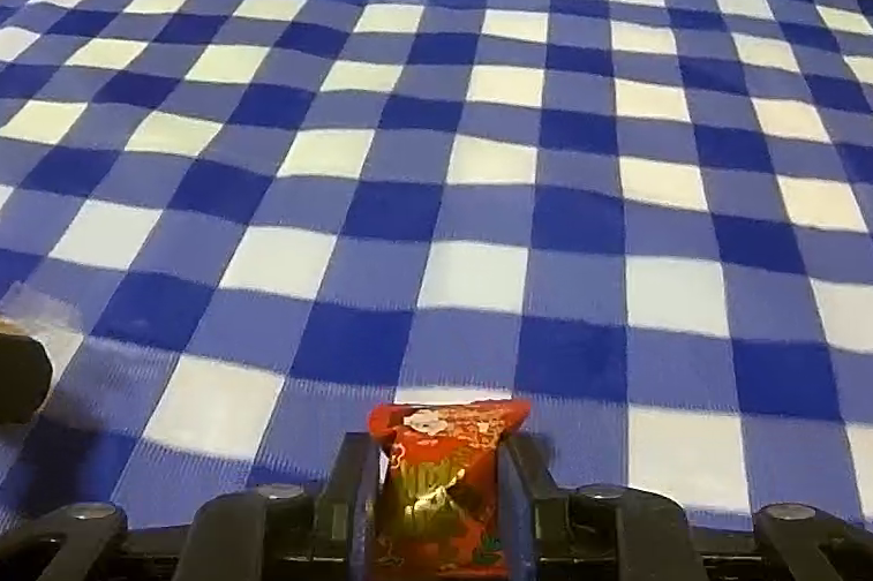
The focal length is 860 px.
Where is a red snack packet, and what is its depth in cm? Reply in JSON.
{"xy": [435, 514], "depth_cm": 13.4}
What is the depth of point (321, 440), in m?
0.186
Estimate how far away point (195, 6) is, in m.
0.370
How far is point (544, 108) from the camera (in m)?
0.303
